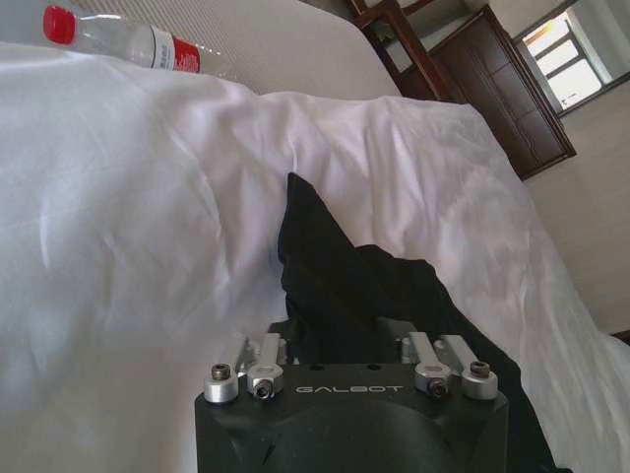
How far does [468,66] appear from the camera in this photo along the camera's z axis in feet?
8.850

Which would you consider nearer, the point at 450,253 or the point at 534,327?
the point at 450,253

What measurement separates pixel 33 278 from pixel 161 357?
2.34 inches

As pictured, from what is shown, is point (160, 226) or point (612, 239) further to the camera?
point (612, 239)

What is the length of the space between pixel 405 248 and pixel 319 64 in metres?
0.703

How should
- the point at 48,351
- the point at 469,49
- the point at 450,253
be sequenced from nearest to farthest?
the point at 48,351 → the point at 450,253 → the point at 469,49

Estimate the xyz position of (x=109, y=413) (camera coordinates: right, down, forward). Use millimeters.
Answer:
(-75, 62, 140)

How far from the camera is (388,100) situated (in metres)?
0.752

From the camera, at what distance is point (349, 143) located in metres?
0.406

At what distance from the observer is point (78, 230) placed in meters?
0.142

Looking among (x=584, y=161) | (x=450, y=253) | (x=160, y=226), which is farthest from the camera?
(x=584, y=161)

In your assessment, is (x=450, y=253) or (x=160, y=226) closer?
(x=160, y=226)

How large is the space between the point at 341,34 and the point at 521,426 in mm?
1169

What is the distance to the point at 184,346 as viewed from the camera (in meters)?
0.177

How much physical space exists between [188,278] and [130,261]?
32 millimetres

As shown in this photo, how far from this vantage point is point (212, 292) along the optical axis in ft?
0.651

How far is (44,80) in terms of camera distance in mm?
166

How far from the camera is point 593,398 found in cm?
75.4

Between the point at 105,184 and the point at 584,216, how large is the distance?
3.646 metres

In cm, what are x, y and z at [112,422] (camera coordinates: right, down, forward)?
(-7.4, 6.6, 14.0)

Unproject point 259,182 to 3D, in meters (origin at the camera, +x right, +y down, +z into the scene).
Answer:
(-0.037, -0.038, 0.249)

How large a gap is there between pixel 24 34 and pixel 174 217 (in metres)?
0.334

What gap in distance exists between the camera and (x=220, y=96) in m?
0.266
